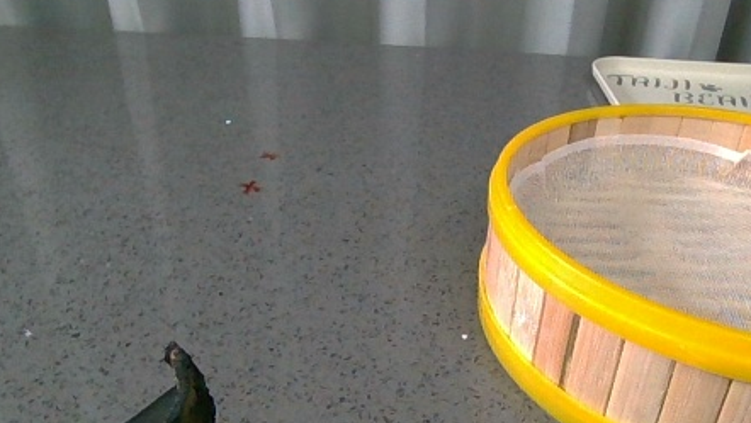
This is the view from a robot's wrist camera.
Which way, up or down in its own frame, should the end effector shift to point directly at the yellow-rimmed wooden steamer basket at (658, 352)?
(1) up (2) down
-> 2
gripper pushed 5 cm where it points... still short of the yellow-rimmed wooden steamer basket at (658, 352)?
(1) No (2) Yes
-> 2
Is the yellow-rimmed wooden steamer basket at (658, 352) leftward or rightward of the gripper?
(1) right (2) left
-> 1
